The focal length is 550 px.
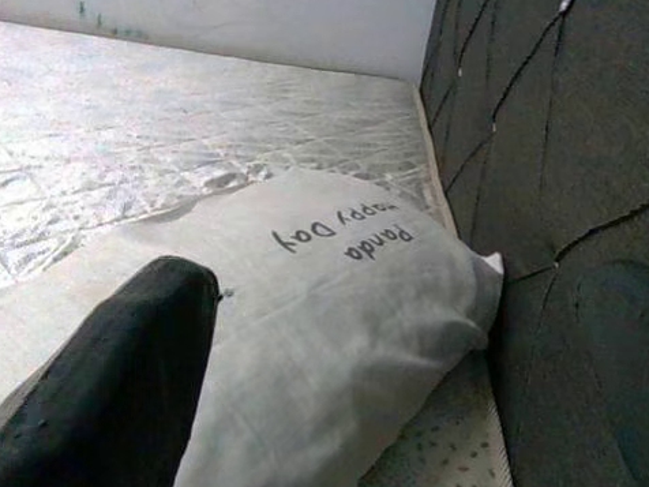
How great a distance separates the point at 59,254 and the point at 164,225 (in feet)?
0.85

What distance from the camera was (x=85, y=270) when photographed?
0.44 m

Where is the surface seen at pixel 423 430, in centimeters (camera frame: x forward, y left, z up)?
(52.1, -9.3, -17.7)

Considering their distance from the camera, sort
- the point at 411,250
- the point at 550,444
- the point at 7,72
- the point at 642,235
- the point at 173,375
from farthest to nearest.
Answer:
the point at 7,72
the point at 411,250
the point at 550,444
the point at 642,235
the point at 173,375

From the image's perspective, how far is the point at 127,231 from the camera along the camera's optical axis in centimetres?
50.4

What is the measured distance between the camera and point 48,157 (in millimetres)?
879

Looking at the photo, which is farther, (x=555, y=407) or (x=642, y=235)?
(x=555, y=407)

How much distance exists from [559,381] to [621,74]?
0.772 ft

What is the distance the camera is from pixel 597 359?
96 millimetres

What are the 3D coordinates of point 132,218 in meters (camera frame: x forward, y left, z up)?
(0.773, 0.260, 0.033)

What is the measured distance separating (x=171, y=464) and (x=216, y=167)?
85.7 cm

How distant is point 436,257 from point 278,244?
0.521 feet

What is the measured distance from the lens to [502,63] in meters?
0.67

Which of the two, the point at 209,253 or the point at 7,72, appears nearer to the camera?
the point at 209,253

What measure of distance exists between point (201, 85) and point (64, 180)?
1.483ft

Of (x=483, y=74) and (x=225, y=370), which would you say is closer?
(x=225, y=370)

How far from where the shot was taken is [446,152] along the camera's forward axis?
0.93 m

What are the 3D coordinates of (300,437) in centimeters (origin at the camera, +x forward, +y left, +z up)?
(36.2, 1.5, -12.6)

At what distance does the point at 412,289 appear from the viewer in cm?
48.4

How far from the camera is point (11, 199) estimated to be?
0.78m

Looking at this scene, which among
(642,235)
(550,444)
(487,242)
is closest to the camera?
(642,235)

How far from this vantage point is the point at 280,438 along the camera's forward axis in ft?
1.16

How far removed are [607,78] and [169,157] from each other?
692 mm
